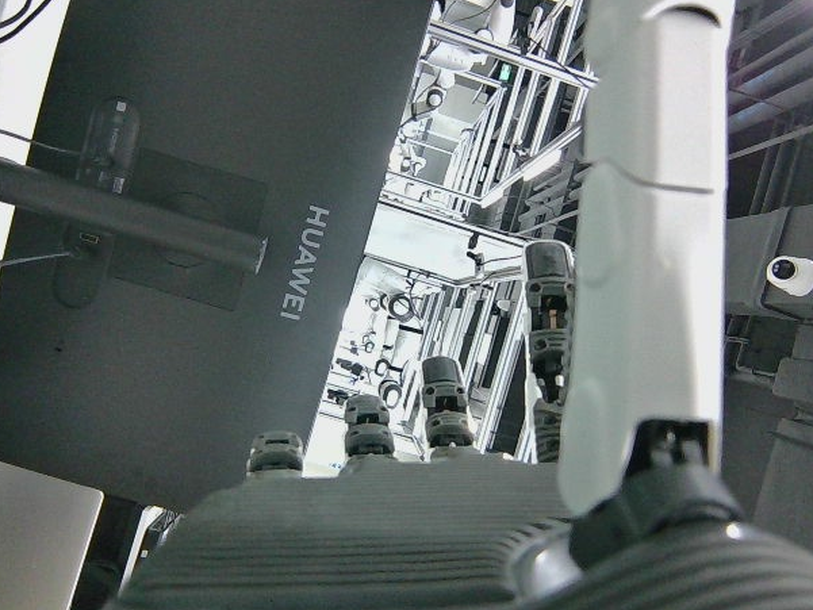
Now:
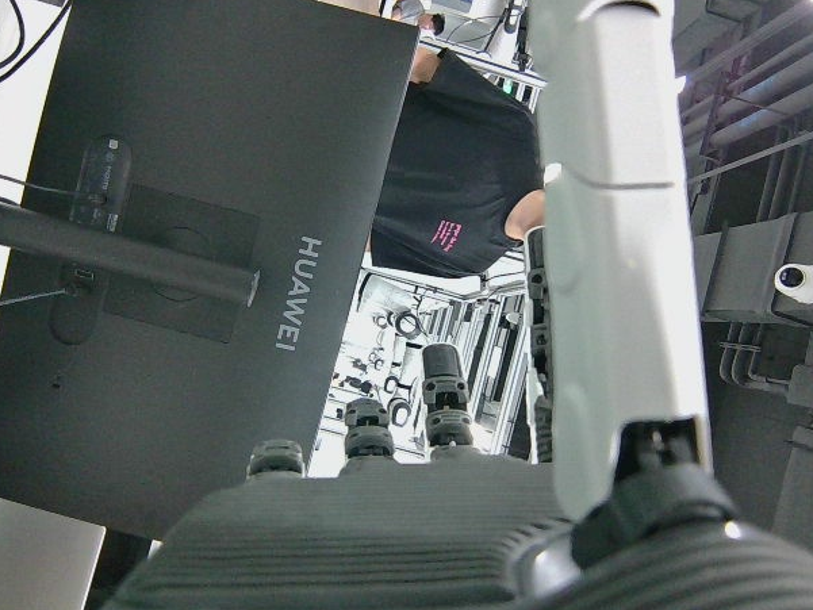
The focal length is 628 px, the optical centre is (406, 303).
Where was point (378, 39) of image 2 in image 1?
[391, 8]
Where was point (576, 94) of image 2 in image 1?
moved
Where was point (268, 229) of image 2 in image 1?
[276, 197]
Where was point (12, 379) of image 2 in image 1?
[14, 341]
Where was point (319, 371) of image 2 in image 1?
[323, 342]
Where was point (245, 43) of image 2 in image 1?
[257, 8]
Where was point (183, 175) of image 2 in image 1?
[191, 139]
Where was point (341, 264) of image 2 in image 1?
[349, 234]
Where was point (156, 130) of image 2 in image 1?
[164, 93]
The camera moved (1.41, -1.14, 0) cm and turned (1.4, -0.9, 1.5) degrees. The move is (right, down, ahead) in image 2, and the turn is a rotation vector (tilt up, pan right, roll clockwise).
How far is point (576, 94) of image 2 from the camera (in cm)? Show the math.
Match in image 1: it moved, so can't triangulate
Depth: about 7.9 cm
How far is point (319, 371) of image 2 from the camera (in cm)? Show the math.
Match in image 1: (323, 342)
Lens distortion: small
With the camera's turn undone = (323, 342) rotated by (-1.4, 0.9, -1.5) degrees = (334, 359)
Parallax in x = 334 - 319 = 15 px
Pixels from centre = 334 - 406 = -72 px
Depth = (focal length * move right - pixels from centre * move ahead) / parallax = (628 * 1.41 - (-72) * 0) / 15 = (885.48 - 0) / 15 = 885.48 / 15 = 59.0 cm
